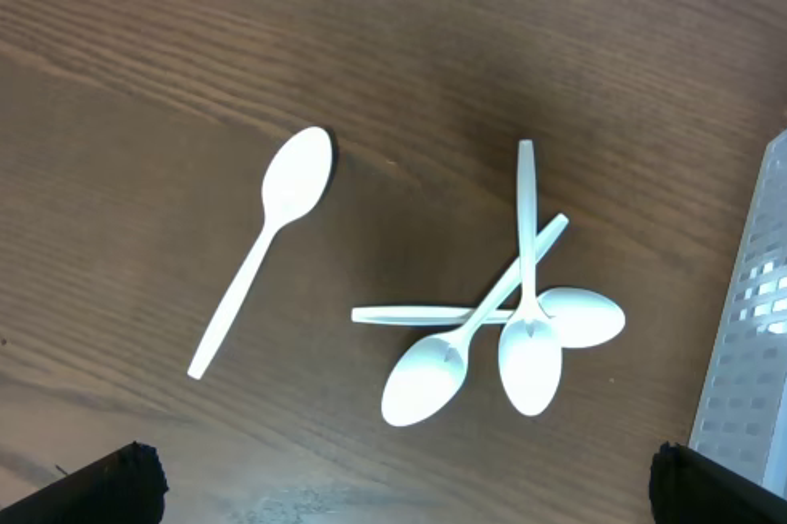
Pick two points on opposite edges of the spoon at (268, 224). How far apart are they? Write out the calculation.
True size: about 14.1 cm
Edge pixels: (207, 326), (325, 130)
Size in pixels = sqrt((325 - 207)^2 + (326 - 130)^2) = 229 px
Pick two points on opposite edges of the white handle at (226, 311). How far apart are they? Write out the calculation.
True size: about 10.2 cm
Edge pixels: (194, 376), (269, 226)
Size in pixels = sqrt((269 - 194)^2 + (376 - 226)^2) = 168 px
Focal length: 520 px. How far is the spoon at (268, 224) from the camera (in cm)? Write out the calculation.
Depth = focal length * true size / size in pixels = 520 * 14.1 / 229 = 32.0 cm
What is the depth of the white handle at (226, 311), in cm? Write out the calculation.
Depth = focal length * true size / size in pixels = 520 * 10.2 / 168 = 31.6 cm
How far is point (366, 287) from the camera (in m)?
0.322
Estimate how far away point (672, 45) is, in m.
0.363
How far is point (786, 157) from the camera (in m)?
0.320
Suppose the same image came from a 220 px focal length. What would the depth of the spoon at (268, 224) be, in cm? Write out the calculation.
Depth = focal length * true size / size in pixels = 220 * 14.1 / 229 = 13.5 cm
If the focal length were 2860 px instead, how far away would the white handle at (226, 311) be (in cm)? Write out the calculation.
Depth = focal length * true size / size in pixels = 2860 * 10.2 / 168 = 173.6 cm
